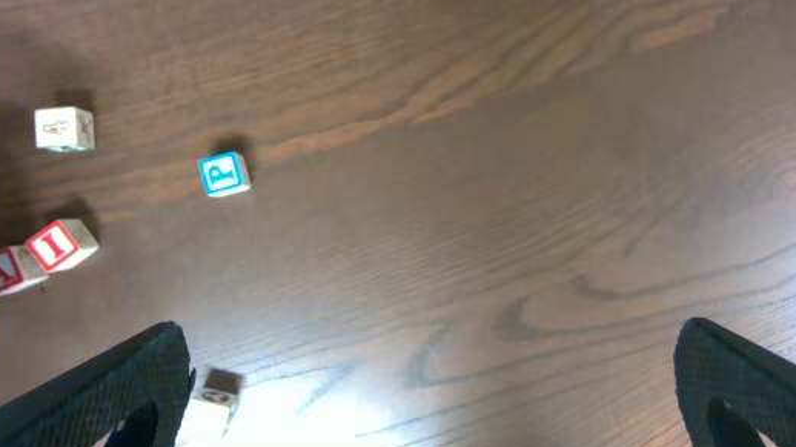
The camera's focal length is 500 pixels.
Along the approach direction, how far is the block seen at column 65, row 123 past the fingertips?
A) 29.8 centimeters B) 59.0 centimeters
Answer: A
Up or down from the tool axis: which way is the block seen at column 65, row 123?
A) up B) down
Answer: B
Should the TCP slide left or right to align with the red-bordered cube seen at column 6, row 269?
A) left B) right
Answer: A
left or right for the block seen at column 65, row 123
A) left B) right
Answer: A
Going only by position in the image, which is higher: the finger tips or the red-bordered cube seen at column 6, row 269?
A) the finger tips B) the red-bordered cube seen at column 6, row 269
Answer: B
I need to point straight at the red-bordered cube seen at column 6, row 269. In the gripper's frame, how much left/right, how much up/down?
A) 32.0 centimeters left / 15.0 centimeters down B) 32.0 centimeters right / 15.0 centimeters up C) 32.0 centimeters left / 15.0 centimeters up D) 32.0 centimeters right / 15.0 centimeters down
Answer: A
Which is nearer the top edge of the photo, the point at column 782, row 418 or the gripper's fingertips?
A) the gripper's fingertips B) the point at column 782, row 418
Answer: A
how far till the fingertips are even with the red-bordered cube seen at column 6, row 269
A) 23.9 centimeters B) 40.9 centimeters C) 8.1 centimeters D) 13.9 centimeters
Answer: A
